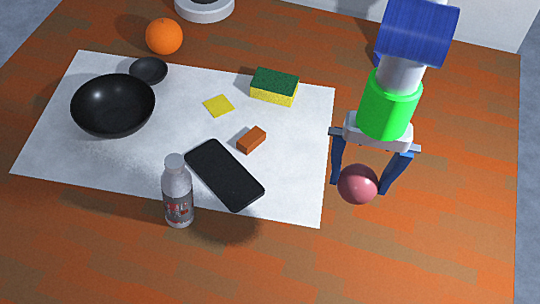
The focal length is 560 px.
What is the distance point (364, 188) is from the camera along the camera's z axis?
0.750m

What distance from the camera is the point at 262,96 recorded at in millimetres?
1113

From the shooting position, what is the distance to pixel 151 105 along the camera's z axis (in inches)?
41.16

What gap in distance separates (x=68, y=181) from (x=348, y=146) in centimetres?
51.9

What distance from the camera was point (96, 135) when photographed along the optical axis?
985mm

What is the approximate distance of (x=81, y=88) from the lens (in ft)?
3.425

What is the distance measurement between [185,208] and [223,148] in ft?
0.583

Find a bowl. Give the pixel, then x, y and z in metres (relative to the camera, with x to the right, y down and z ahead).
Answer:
(149, 69), at (-0.253, -0.172, 1.152)

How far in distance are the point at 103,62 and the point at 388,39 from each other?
767mm

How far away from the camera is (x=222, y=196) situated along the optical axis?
0.966 meters

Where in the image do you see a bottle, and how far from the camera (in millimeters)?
(177,192), 848 millimeters

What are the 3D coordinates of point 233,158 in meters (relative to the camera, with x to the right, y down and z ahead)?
(-0.067, 0.012, 1.018)

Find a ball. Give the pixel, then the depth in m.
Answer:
(357,184), 0.750 m

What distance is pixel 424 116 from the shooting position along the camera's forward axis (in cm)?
112.9

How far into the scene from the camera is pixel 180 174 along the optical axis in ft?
2.735

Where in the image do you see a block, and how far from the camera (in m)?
(251, 140), 1.032 m

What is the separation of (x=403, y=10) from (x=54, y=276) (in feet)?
2.144

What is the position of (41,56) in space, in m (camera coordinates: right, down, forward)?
(-0.491, -0.205, 1.165)
